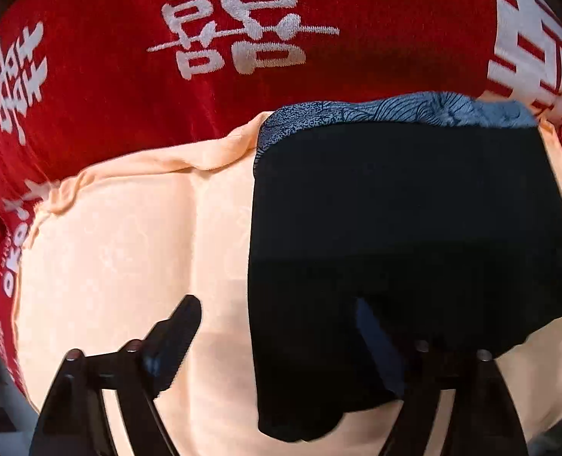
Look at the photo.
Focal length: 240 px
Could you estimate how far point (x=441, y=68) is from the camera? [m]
about 0.151 m
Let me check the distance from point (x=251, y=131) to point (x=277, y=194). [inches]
about 5.2 in
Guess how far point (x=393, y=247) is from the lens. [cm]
about 10.6 cm
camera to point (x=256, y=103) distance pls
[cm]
about 22.0 cm
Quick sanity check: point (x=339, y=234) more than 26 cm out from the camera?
no
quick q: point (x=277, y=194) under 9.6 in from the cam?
yes
